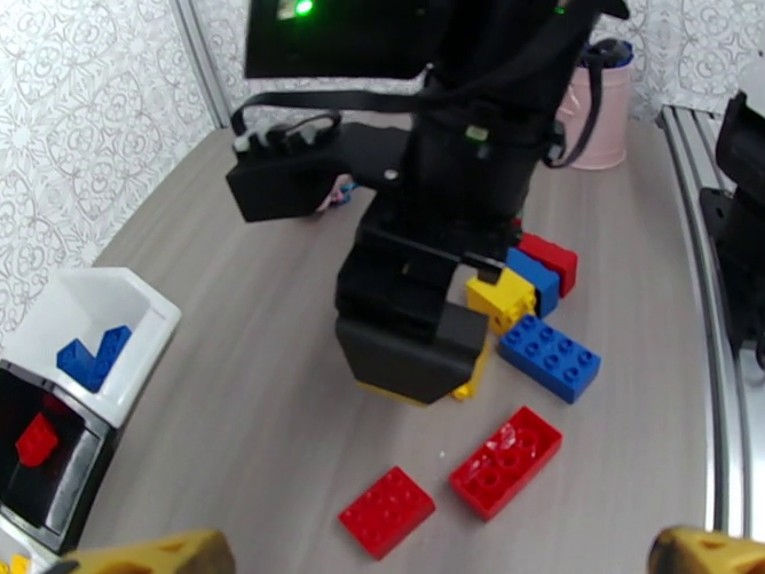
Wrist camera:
Prompt: gap between jaw tips and the blue brick located at (549, 358)? [centimetres] Leave out the unit.
Response: 22.7

